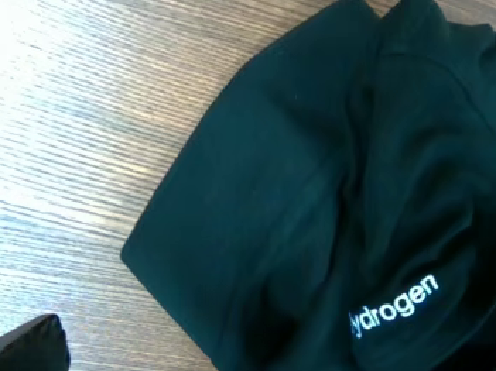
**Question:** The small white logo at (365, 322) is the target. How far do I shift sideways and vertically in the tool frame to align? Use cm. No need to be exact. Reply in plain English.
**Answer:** The alignment correction needed for the small white logo at (365, 322) in the gripper frame is 4 centimeters right and 9 centimeters down.

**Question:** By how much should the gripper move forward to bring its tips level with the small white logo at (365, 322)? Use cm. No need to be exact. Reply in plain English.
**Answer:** Along where the gripper points, the separation between its tips and the small white logo at (365, 322) is 10 centimeters.

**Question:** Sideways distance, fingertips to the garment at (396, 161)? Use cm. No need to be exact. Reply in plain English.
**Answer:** I need to move sideways to line up with the garment, and the move is 5 centimeters right.

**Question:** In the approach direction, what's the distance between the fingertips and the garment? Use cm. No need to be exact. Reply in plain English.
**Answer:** Only counting the approach direction, the garment is forward of the fingertip plane by 13 centimeters.

